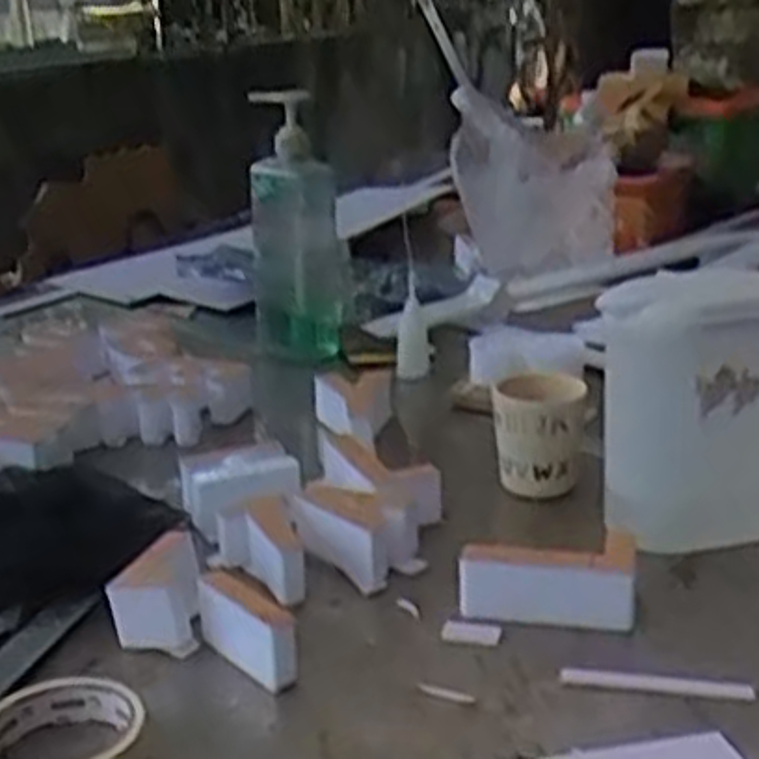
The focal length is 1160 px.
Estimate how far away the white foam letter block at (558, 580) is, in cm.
75.8
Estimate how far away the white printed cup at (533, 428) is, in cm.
93.0
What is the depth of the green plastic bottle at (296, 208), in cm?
120.8
